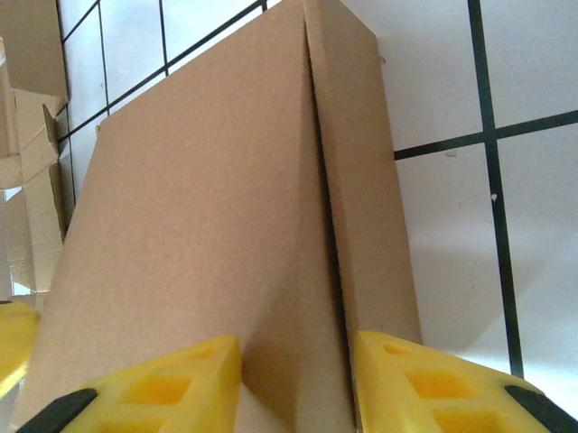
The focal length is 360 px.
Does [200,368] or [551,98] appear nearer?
[200,368]

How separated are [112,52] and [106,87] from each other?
31 mm

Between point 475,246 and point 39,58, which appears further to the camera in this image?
point 39,58

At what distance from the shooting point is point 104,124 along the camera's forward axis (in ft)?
0.63

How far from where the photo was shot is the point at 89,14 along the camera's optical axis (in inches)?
13.30

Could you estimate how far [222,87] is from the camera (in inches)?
5.18

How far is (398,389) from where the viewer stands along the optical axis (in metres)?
0.06

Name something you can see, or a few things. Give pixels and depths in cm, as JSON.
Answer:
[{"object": "box", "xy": [199, 225], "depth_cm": 11.9}]

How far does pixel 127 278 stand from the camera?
136mm

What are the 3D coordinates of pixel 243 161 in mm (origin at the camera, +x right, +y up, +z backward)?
(-14, 19, -114)

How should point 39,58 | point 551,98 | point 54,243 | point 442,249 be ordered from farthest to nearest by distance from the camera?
1. point 54,243
2. point 39,58
3. point 442,249
4. point 551,98

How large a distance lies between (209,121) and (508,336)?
0.436 feet

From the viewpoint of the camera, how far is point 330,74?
11.1 centimetres

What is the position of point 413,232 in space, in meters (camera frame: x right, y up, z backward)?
(0.051, -0.005, -0.147)

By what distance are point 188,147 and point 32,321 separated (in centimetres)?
12.1

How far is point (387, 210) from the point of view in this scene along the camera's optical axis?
0.13 meters

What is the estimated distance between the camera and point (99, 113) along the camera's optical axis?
0.33 metres

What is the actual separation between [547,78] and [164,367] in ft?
0.46
